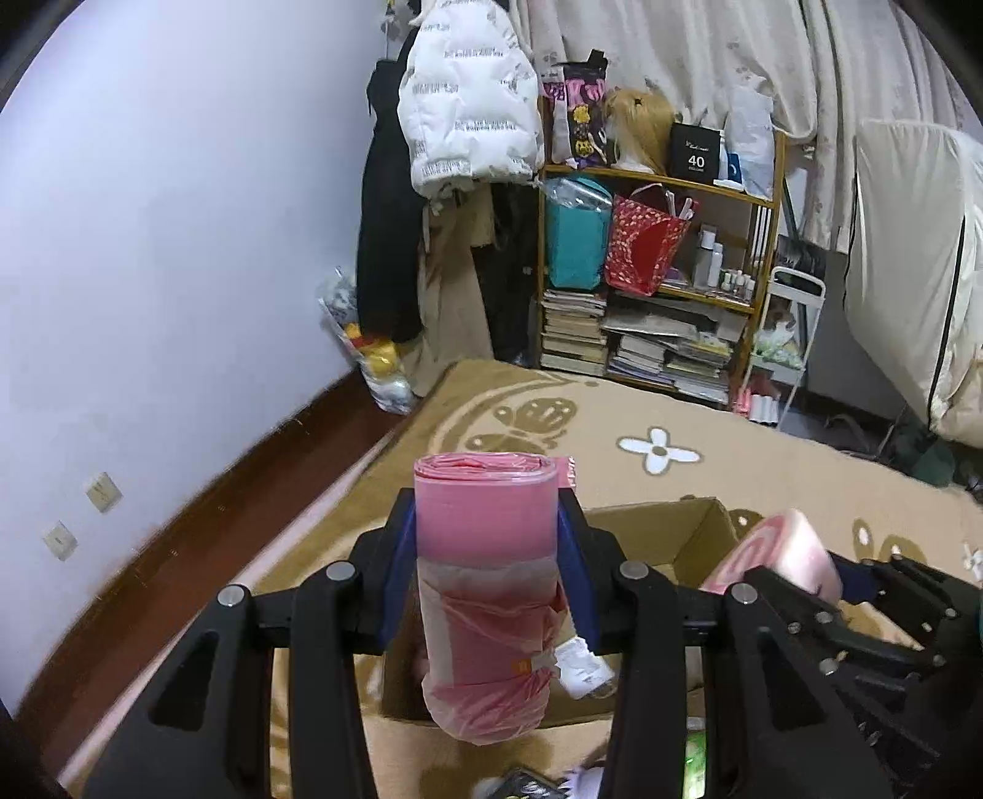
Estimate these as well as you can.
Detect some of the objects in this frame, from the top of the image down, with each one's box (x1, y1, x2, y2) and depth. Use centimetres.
1. black snack bag: [562, 50, 615, 168]; 70.7 cm
2. blonde wig: [605, 89, 676, 175]; 75.7 cm
3. black box: [669, 123, 721, 184]; 73.3 cm
4. teal bag: [546, 177, 611, 290]; 94.3 cm
5. red bag: [604, 183, 691, 296]; 86.1 cm
6. white bottle: [693, 225, 716, 288]; 96.5 cm
7. wooden shelf: [624, 285, 754, 316]; 97.5 cm
8. cardboard box: [380, 498, 738, 727]; 28.6 cm

